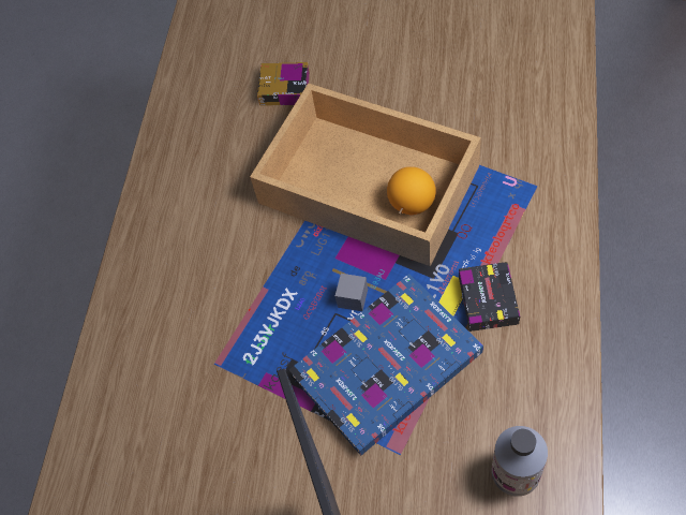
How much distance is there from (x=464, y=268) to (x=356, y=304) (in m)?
0.168

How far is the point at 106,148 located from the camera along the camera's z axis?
2.414m

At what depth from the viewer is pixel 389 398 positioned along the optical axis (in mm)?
1237

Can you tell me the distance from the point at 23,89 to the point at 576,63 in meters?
1.667

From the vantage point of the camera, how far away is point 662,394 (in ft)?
6.332

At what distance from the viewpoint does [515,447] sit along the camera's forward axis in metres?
1.077

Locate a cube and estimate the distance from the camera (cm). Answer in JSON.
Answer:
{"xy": [352, 292], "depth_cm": 130.7}

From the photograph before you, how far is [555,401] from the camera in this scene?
4.057 ft

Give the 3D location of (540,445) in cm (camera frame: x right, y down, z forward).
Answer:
(24.4, 23.2, 110.3)

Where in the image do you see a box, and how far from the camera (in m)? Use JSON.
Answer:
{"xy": [282, 83], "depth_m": 1.532}

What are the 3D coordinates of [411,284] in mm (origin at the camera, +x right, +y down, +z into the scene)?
(100, 40, 1321)

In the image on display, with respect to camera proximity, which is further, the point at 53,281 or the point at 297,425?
the point at 53,281

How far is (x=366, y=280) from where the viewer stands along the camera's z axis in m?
1.322

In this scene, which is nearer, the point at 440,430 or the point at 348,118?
the point at 440,430

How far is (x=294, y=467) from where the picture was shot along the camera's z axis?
1.227 meters

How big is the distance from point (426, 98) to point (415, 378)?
0.518 metres

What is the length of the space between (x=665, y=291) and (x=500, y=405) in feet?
3.174

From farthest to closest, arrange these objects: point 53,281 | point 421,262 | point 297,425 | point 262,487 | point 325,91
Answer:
point 53,281, point 325,91, point 421,262, point 262,487, point 297,425

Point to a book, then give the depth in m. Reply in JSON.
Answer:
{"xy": [386, 363], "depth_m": 1.263}

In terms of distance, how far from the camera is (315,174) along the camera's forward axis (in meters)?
1.461
